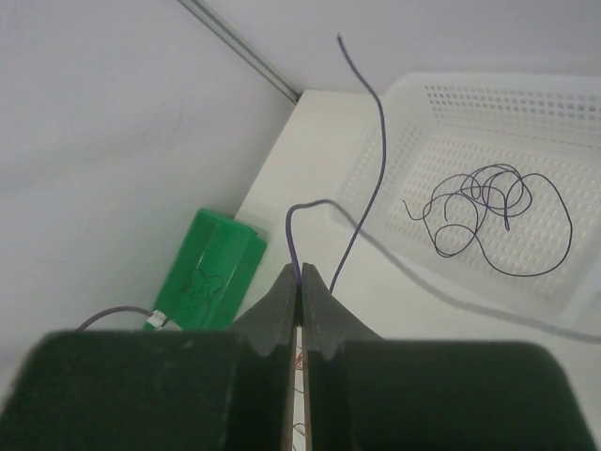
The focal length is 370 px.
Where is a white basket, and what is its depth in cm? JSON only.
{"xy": [452, 122], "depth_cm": 56.2}
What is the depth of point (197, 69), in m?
0.802
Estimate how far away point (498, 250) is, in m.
0.475
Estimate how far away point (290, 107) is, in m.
0.974
